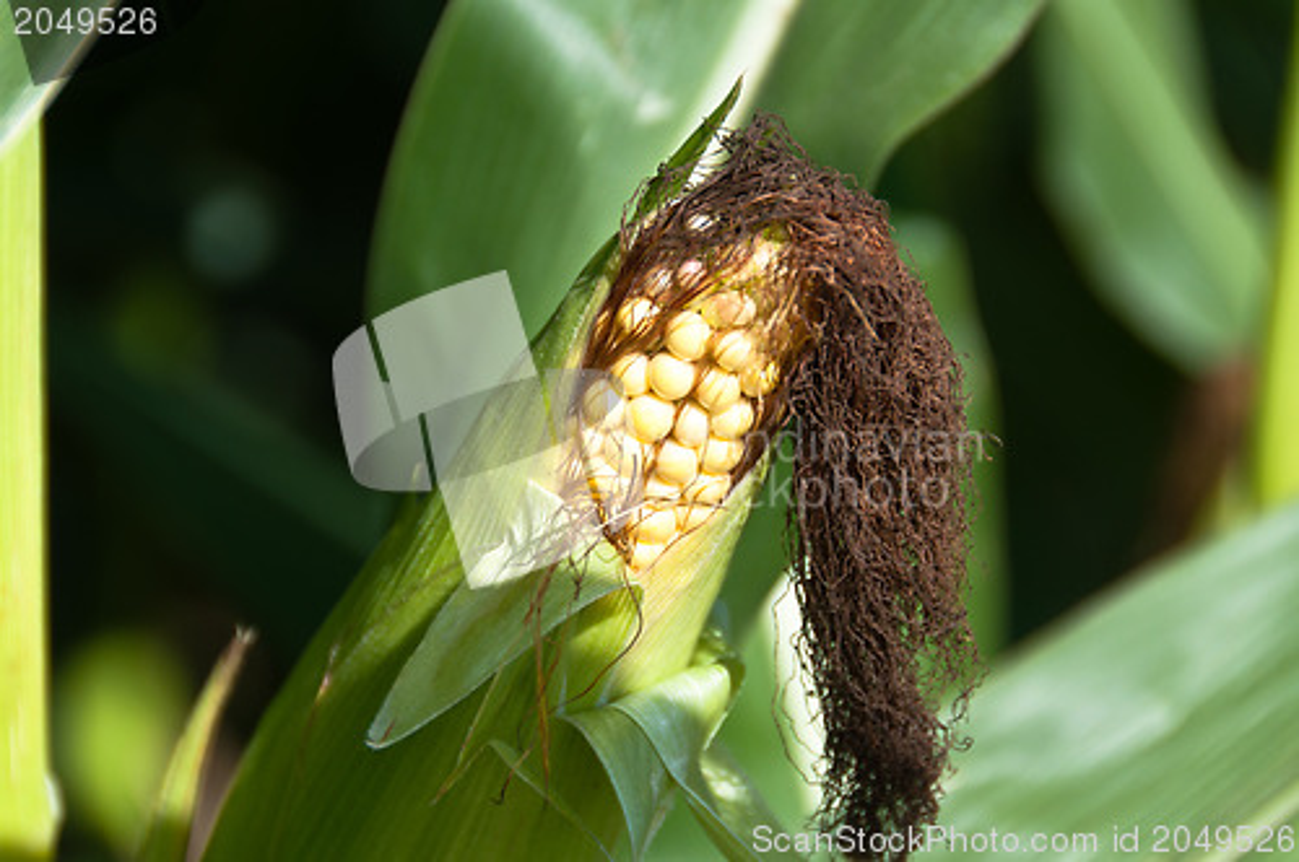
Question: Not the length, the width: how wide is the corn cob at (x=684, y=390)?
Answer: 42 mm

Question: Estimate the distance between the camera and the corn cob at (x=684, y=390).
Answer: 444 mm

